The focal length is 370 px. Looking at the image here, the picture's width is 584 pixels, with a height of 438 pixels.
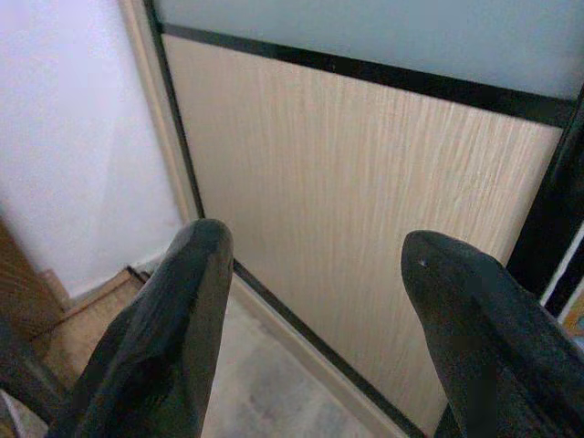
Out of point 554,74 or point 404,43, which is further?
point 404,43

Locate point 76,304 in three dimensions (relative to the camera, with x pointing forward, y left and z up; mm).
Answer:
(975, 582, -222)

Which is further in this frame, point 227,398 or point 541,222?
point 227,398

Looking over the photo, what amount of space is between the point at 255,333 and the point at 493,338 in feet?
3.17

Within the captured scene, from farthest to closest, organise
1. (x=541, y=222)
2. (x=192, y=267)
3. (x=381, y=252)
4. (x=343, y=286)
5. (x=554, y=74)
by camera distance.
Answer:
(x=343, y=286), (x=381, y=252), (x=541, y=222), (x=554, y=74), (x=192, y=267)

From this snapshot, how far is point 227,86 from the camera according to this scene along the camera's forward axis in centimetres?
65.9

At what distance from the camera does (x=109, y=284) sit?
3.341 feet

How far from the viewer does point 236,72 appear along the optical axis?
61.6 cm

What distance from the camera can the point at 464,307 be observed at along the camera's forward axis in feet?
0.23

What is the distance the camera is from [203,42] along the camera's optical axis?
669 millimetres

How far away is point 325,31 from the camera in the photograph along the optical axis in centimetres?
44.3

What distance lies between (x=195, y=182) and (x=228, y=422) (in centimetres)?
59.3

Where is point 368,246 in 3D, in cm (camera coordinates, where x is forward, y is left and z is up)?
(54.3, -10.4, -3.9)

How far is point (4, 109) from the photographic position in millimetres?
755

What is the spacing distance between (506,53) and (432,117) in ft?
0.28

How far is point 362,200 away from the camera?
0.51m

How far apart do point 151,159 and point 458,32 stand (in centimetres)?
85.8

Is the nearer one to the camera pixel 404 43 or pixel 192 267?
pixel 192 267

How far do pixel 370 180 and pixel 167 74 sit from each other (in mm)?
606

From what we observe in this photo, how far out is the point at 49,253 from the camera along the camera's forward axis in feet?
3.02

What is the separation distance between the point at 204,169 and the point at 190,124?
11.1cm

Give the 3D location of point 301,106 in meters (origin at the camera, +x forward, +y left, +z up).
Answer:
(0.526, -0.007, 0.161)

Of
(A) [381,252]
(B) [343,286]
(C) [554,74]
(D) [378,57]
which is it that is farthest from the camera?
(B) [343,286]
